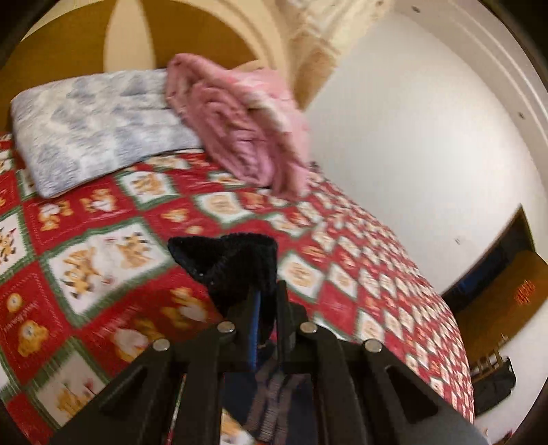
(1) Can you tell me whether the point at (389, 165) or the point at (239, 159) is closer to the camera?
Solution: the point at (239, 159)
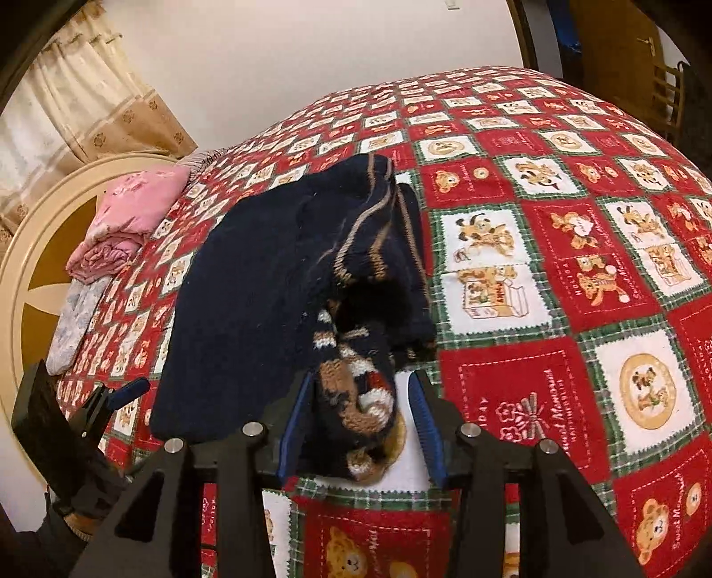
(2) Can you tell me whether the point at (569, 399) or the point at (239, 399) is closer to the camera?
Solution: the point at (569, 399)
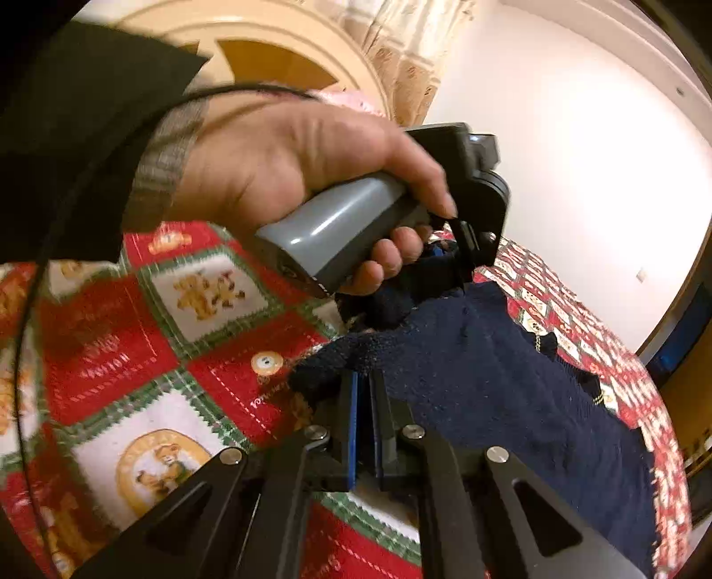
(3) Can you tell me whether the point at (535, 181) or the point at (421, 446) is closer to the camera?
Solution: the point at (421, 446)
